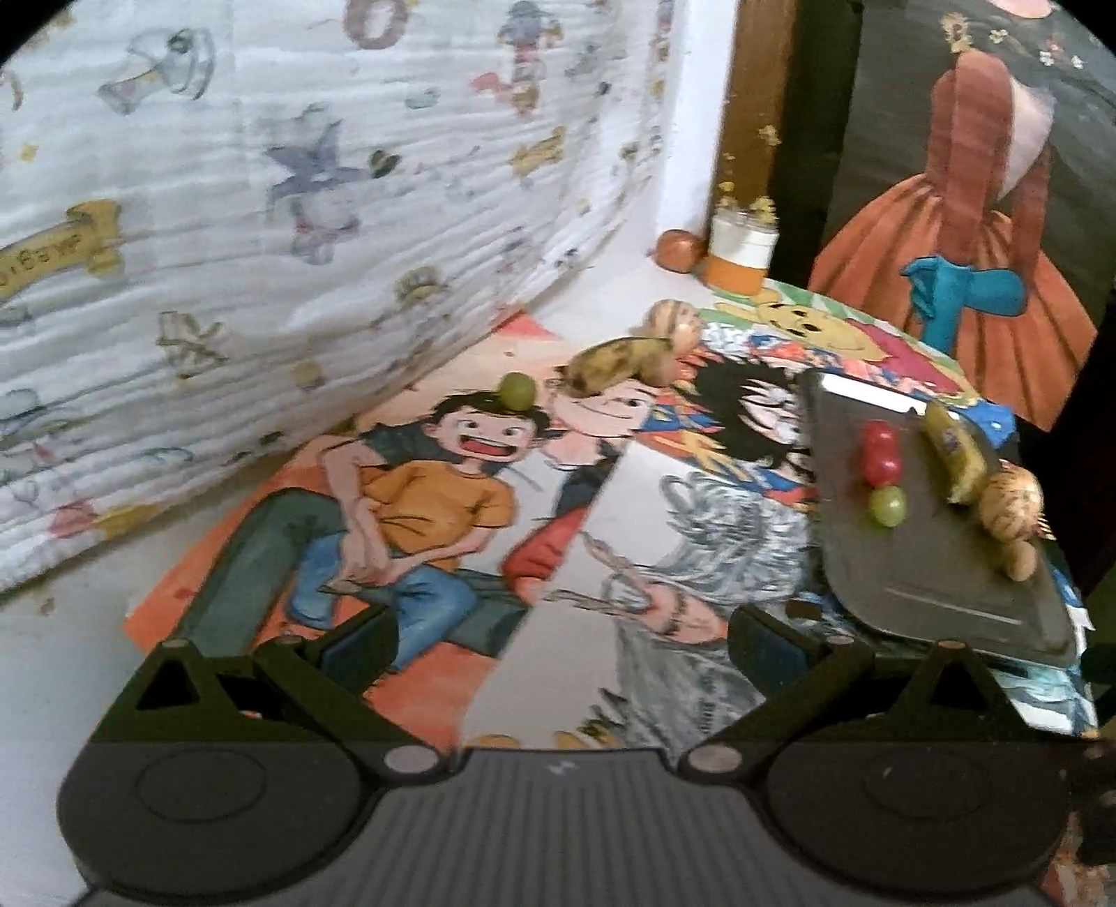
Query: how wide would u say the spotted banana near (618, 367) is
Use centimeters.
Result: about 3 cm
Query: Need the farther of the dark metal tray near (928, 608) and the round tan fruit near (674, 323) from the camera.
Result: the round tan fruit
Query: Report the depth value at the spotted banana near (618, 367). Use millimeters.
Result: about 367 mm
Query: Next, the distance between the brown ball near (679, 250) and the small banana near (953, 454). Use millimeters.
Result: about 444 mm
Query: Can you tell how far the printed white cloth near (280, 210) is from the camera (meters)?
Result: about 0.17 m
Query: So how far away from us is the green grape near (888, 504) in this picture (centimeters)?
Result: about 28 cm
